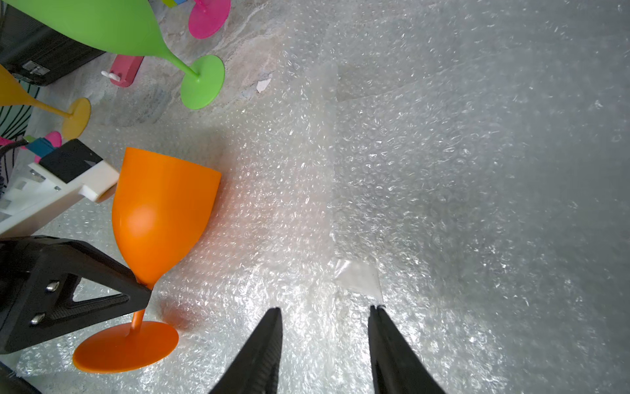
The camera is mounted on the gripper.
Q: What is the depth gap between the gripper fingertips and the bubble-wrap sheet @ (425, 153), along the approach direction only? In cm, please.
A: Estimated 11.8 cm.
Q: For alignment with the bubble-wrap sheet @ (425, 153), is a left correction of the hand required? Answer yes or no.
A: no
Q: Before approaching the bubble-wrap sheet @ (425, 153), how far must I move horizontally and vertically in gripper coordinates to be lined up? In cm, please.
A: Move the gripper 8.7 cm to the right and 3.4 cm up.
